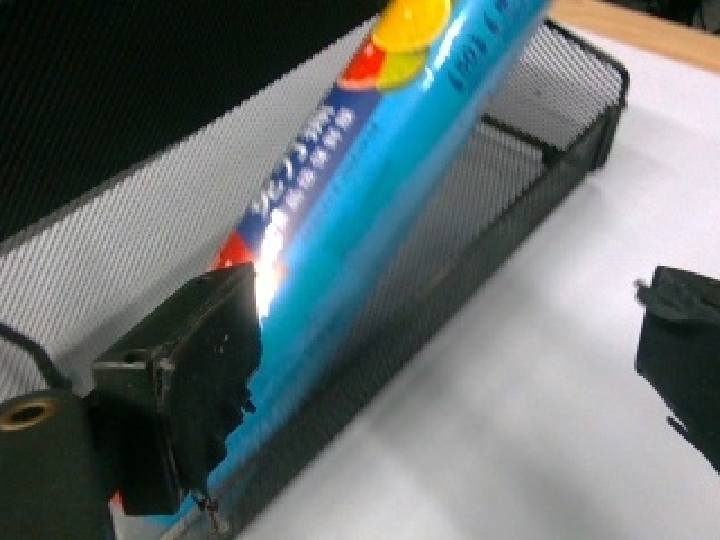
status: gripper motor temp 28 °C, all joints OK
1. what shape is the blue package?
Long and narrow
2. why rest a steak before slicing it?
Resting lets the juices settle so less runs out when you cut it.
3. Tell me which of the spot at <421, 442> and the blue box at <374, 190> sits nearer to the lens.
The blue box at <374, 190> is in front.
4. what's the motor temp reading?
28 °C
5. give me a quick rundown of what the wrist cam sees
A shiny blue package with fruit pictures and printed text is leaning in a black mesh basket on a white surface. Dark gripper fingers with ragged edges show at the left and right. The image is a bit blurry, and there's a wood-coloured strip at the top right.
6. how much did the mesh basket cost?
Can't tell from the photo.
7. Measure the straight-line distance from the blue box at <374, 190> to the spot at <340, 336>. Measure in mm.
The distance is about 60mm.
